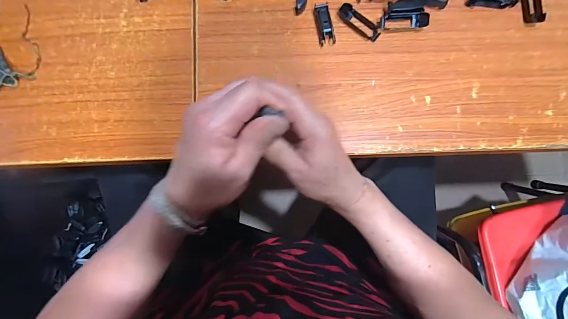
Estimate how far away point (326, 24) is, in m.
0.354
